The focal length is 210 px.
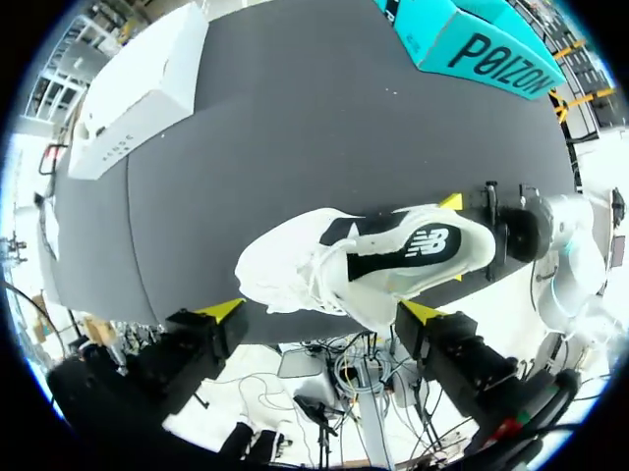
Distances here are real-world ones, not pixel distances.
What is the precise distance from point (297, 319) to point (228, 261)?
5.20 inches

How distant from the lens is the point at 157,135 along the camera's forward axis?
0.870ft

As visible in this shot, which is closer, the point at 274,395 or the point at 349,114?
the point at 349,114

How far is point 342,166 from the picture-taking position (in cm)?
26.3

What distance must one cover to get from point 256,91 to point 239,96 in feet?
0.092

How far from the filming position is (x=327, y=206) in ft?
0.883

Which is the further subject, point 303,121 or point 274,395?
point 274,395

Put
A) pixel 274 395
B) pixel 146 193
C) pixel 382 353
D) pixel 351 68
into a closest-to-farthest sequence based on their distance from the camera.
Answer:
pixel 351 68, pixel 146 193, pixel 382 353, pixel 274 395

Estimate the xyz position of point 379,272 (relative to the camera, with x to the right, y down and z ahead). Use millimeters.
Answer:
(72, 49, 234)

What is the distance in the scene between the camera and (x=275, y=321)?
28.7cm

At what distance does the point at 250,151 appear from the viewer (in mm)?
265

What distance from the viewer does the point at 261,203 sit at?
271 millimetres

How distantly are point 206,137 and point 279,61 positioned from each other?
0.567 feet

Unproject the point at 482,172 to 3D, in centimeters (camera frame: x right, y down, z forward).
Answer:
(27.2, -9.8, 25.6)

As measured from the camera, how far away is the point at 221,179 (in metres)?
0.270

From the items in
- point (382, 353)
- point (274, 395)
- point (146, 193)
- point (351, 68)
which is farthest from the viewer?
point (274, 395)

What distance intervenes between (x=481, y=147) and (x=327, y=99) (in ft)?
0.882

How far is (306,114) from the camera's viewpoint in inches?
10.15

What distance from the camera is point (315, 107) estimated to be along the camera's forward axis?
10.10 inches

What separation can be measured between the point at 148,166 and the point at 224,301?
28.3 centimetres

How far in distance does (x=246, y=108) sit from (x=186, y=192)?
0.160 meters

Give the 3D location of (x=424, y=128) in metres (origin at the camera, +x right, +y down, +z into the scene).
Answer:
(0.158, -0.154, 0.254)

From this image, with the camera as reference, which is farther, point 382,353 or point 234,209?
point 382,353
